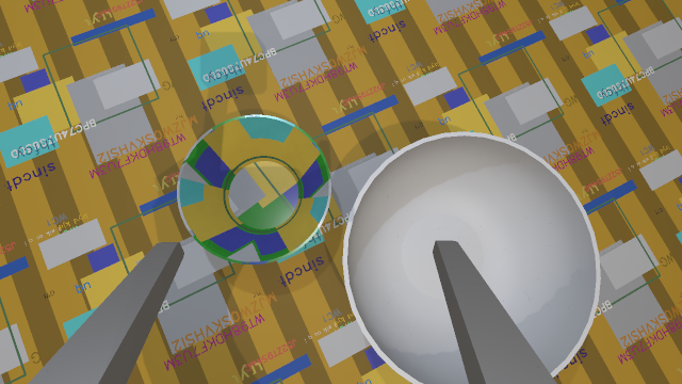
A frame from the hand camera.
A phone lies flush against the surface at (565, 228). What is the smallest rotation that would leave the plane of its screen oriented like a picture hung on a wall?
21°.
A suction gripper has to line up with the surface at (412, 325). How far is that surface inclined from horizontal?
40°.
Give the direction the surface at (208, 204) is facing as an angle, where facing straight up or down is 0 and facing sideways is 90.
56°.
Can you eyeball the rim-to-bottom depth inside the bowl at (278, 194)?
35 mm.
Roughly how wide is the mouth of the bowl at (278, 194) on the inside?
101 mm.
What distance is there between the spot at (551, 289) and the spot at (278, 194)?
216 mm.
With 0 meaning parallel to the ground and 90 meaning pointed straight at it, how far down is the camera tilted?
80°.
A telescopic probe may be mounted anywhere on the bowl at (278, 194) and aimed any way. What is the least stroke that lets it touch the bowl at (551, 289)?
17 mm.
